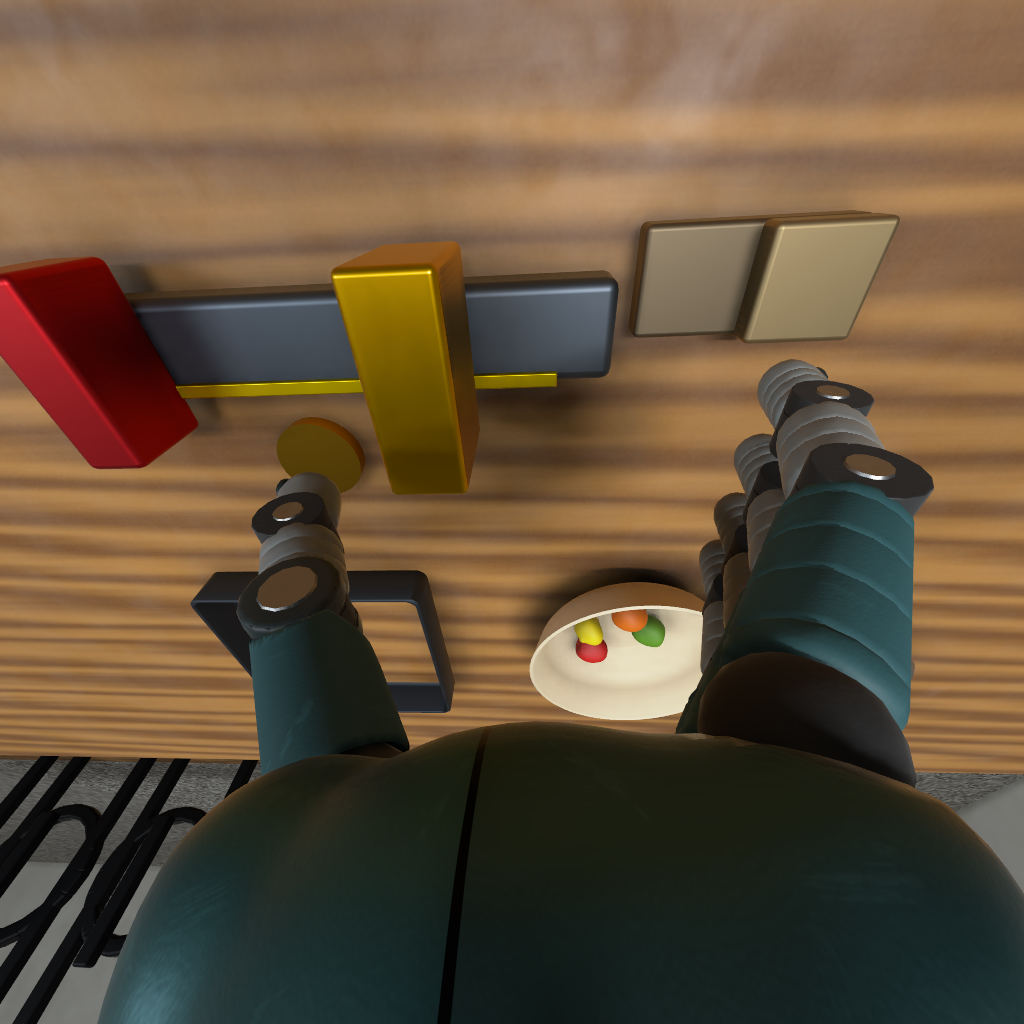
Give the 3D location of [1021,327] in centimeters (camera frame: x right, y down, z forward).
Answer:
(27.7, -10.0, 22.3)

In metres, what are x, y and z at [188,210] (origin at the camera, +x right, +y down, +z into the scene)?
(-0.159, -0.149, 0.203)

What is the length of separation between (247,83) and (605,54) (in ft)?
0.491

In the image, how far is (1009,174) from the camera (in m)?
0.184

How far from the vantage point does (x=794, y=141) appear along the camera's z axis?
0.180 meters

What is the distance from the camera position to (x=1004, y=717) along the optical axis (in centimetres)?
49.2

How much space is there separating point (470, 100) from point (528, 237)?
0.181 feet

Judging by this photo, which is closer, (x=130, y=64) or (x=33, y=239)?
(x=130, y=64)

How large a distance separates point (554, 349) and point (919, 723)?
66.2cm

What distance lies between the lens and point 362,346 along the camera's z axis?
14.3cm

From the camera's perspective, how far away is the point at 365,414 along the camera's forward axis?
26.9 cm

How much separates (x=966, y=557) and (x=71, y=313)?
59.3 centimetres

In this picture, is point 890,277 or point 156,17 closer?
point 156,17

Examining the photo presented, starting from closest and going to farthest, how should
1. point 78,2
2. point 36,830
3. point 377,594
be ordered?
point 78,2
point 377,594
point 36,830

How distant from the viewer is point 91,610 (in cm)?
41.7

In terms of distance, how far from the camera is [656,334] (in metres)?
0.215

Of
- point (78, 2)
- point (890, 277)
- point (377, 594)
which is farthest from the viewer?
point (377, 594)

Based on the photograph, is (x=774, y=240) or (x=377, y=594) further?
(x=377, y=594)

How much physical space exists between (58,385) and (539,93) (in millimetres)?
247

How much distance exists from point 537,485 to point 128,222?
263 millimetres

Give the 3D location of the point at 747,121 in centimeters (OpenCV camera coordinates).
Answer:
(10.1, -16.7, 17.6)

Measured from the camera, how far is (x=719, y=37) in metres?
0.162

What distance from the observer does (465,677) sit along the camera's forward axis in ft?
1.561
